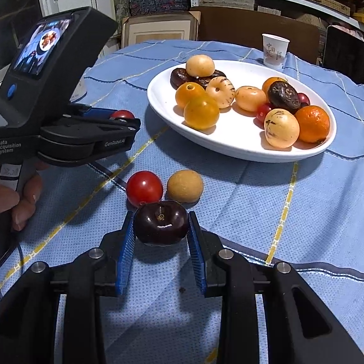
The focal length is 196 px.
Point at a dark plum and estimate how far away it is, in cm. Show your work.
Position in the image: (161, 226)
Edge pixels: (133, 223), (189, 223)
Span in the image = 189 - 133 = 56 px
Physical span ~ 3.2 cm
Depth = focal length * physical span / span in the image = 196 * 3.2 / 56 = 11.2 cm
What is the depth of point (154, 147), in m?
0.211
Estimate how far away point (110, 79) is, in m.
0.376
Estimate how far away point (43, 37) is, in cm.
9.1
